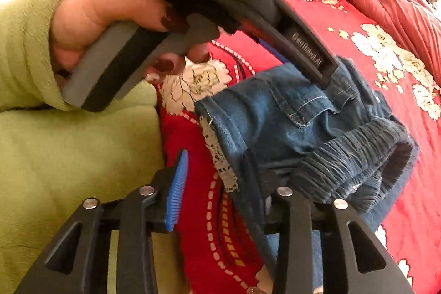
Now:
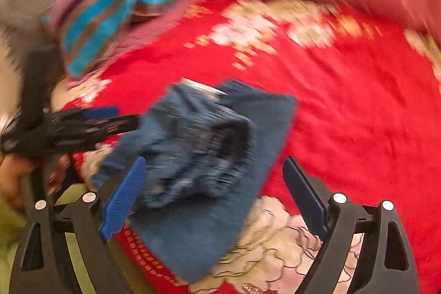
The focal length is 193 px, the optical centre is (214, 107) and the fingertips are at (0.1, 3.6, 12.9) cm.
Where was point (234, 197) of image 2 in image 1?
[365, 218]
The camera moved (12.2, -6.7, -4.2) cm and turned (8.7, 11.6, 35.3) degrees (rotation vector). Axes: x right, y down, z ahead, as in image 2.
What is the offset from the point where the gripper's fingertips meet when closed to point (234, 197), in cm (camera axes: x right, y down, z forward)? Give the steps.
Same point in image 1: (365, 218)
Lens distortion: too large to triangulate
Estimated depth ≈ 16.6 cm
Right of the camera ≈ 1.9 cm
Down from the camera ≈ 8.5 cm
Offset = (right, down, depth) - fingertips = (1.9, 8.5, 16.6) - (0.1, 3.6, 12.9) = (1.8, 4.9, 3.7) cm
Would the fingertips close on that exact spot? no
